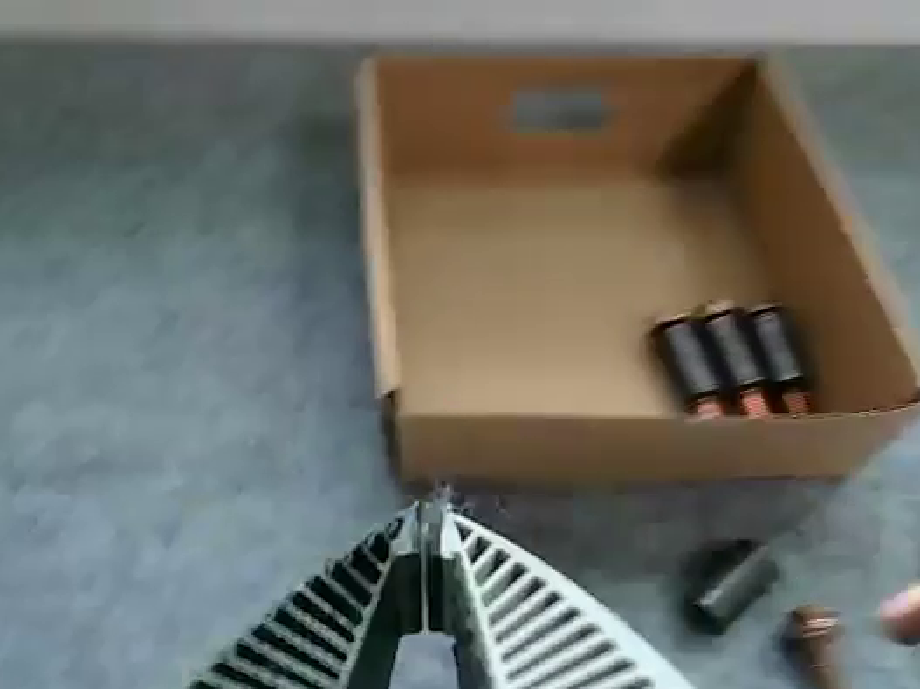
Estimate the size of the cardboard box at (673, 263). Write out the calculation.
True size ≈ 19.0 cm
Opposite edges: (369, 272), (876, 258)
Size in pixels = √((876 - 369)² + (272 - 258)²) = 507 px
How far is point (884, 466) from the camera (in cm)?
29.3
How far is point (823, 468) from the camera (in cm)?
29.5
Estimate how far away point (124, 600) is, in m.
0.262
